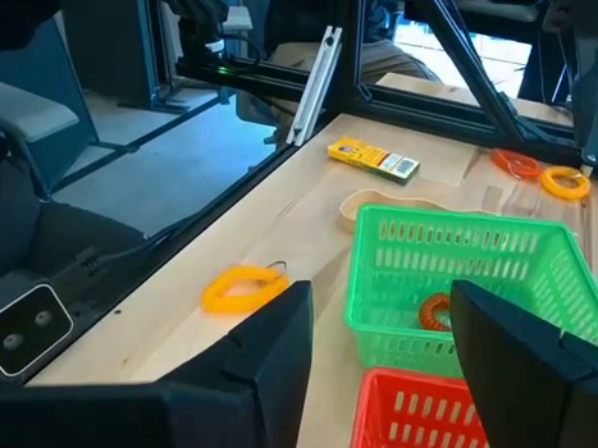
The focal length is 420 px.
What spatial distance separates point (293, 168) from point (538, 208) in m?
0.25

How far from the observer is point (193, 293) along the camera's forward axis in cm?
31.7

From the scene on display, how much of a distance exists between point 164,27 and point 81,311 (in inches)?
108.24

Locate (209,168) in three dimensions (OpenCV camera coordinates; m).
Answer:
(-0.429, -0.273, 2.098)

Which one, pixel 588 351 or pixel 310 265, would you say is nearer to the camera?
pixel 588 351

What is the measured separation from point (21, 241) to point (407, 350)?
635 millimetres

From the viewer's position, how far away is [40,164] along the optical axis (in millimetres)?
1889

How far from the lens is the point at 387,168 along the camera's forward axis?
42.7 cm

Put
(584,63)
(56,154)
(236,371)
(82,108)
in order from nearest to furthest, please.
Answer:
(236,371)
(584,63)
(56,154)
(82,108)

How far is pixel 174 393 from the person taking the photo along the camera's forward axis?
3.7 cm

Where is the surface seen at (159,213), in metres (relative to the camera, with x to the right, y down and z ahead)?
(-0.575, -0.046, 1.818)

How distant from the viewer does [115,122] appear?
252.3cm

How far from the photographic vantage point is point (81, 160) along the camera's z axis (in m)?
2.18

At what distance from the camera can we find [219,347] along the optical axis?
71 mm

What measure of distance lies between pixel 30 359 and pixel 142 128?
7.843 ft

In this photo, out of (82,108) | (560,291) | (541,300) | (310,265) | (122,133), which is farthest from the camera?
(122,133)

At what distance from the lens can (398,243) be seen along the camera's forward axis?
0.31 metres

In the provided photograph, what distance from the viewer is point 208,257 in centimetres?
34.8

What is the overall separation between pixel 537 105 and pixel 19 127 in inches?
34.12

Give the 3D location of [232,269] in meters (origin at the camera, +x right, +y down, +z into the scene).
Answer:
(-0.049, 0.035, 0.325)

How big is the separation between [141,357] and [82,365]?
0.04 m

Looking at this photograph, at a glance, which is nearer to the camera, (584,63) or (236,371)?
(236,371)

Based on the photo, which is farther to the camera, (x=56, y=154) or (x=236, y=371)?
(x=56, y=154)
